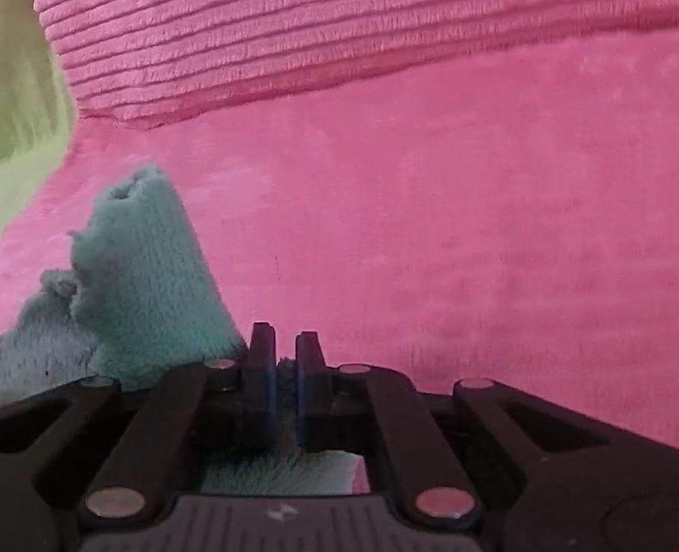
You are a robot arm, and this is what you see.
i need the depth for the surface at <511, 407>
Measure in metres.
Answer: 0.084 m
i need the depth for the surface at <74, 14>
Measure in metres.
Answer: 0.505 m
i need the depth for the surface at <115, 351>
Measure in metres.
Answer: 0.106 m
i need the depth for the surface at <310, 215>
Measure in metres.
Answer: 0.324 m
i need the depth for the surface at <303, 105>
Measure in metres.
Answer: 0.464 m
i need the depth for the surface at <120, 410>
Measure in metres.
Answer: 0.085 m
